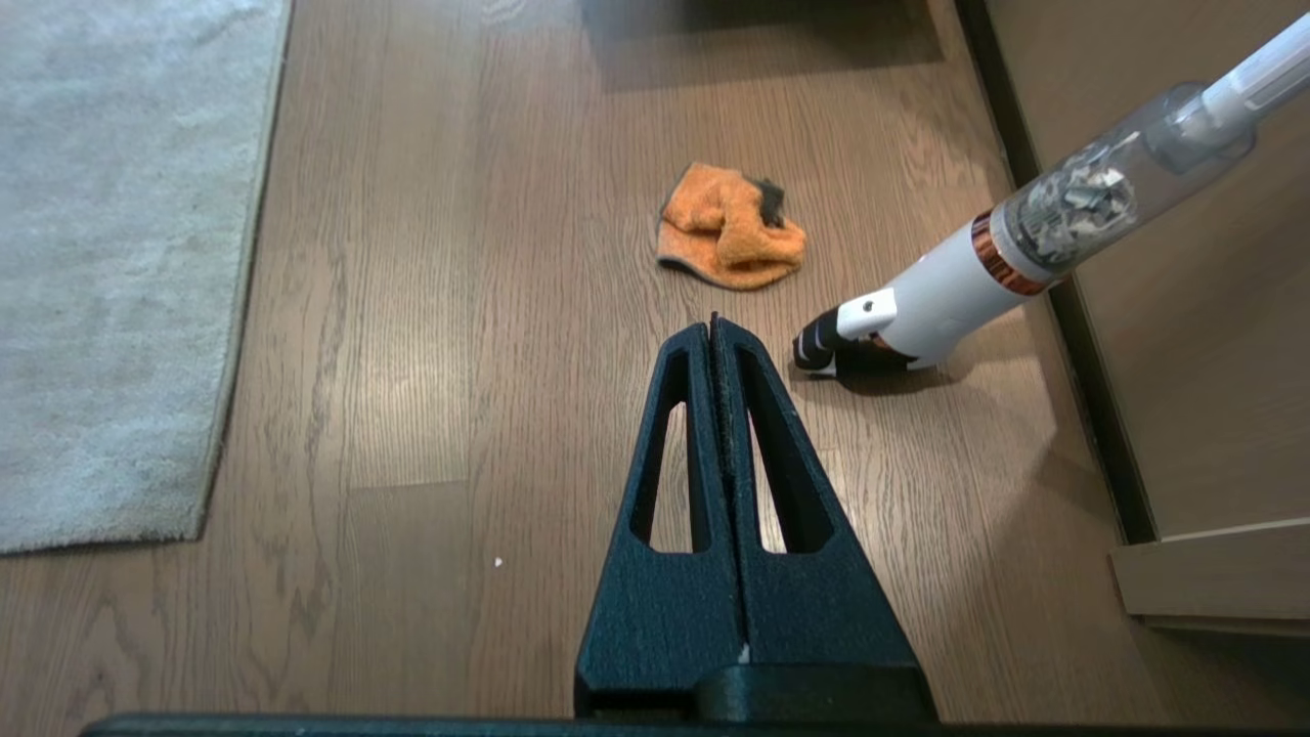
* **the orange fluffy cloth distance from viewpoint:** 70 cm
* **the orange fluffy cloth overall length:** 17 cm
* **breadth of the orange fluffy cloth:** 12 cm
